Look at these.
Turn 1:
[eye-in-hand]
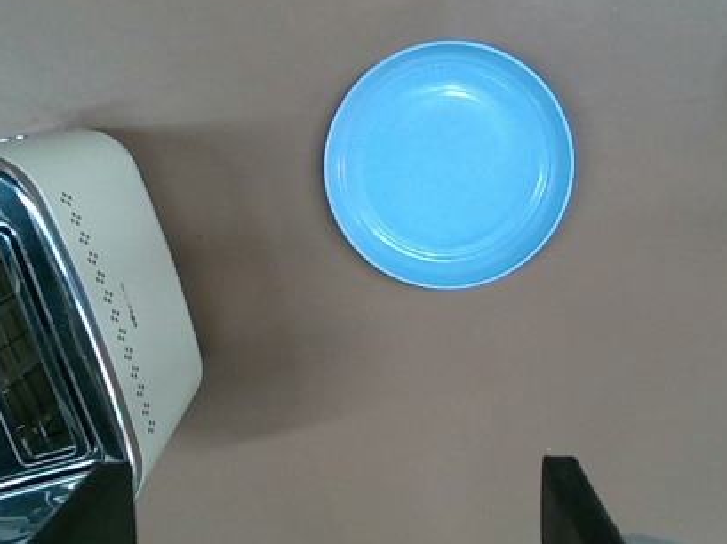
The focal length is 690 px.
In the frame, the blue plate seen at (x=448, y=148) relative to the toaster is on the right.
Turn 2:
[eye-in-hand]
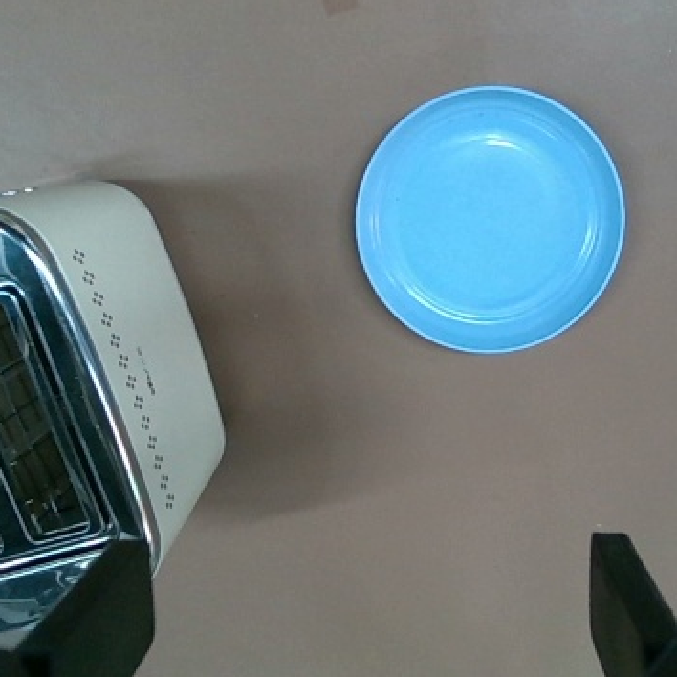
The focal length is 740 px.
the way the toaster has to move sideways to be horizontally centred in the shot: right.
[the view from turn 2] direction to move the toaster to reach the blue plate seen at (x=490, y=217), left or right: right
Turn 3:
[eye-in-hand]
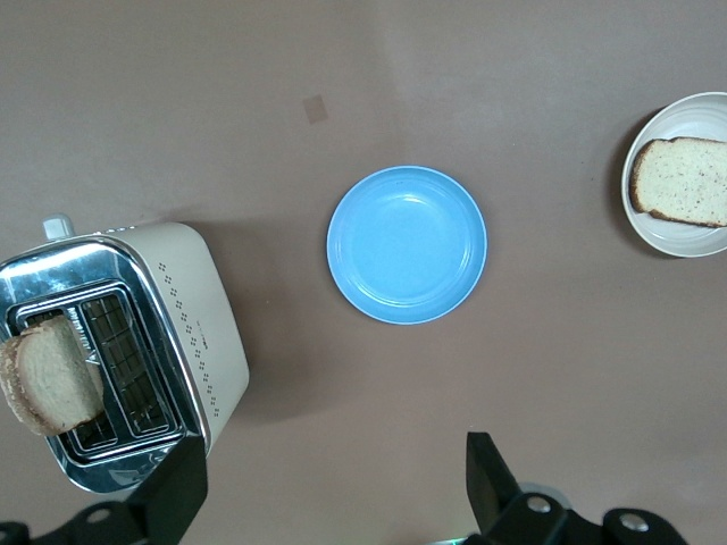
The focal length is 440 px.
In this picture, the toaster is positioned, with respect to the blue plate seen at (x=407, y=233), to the left.
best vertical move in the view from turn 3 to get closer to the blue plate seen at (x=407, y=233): up
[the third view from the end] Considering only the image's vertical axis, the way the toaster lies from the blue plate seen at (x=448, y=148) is down.
